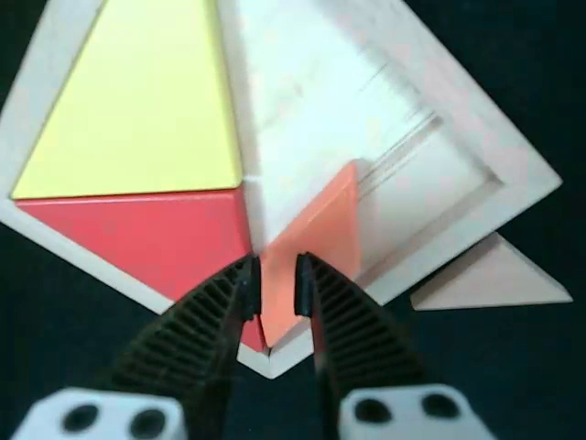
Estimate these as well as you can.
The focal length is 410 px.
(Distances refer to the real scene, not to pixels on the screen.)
Determine the distance from the point at (151, 151) to the point at (479, 398).
Answer: About 6.2 inches
What's the distance from my viewpoint to the point at (88, 178)?
Answer: About 4.6 inches
When you look at this picture and think about how far things are from the camera, which would you say is nearer, the point at (479, 398) or the point at (288, 132)?
Answer: The point at (288, 132)
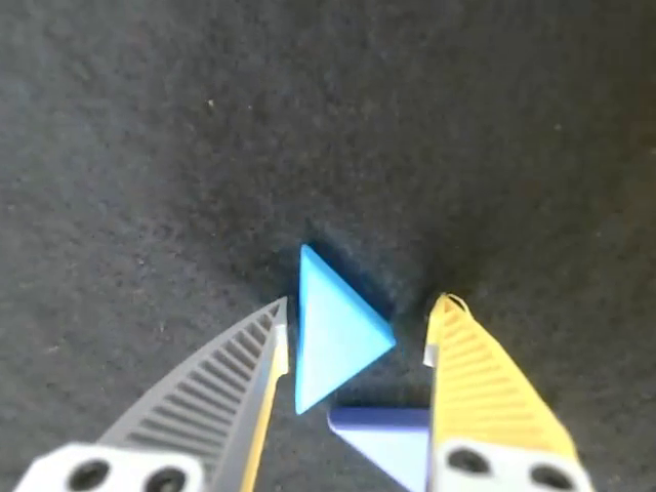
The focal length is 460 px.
Determine the distance from the point at (652, 54) to the point at (504, 18).
Answer: About 1.2 inches
What's the distance from my viewpoint to the point at (210, 205)?
Answer: About 4.2 inches
